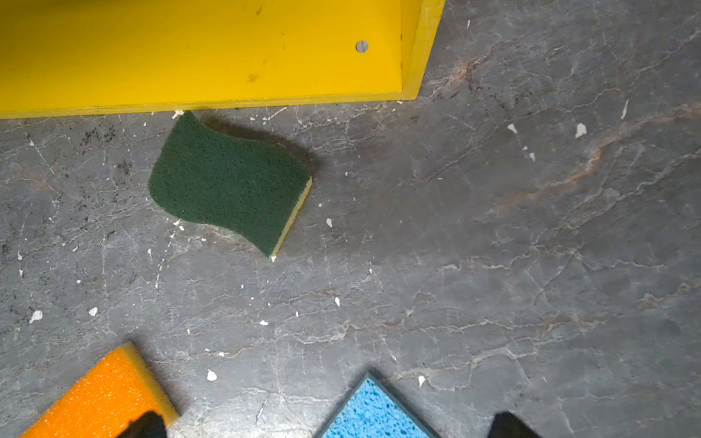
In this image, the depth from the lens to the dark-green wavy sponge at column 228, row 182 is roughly 242 mm.
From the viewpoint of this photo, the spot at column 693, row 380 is 234 mm away.
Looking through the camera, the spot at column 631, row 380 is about 235 mm away.
